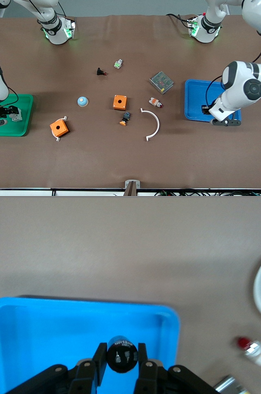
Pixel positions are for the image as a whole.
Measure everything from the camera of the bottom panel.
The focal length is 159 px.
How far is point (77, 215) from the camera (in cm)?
26.9
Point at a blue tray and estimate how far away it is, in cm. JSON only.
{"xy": [49, 332], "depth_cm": 30.8}
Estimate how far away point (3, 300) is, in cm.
26.3
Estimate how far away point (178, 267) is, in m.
0.289
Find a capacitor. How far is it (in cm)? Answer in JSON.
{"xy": [121, 352], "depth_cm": 14.2}
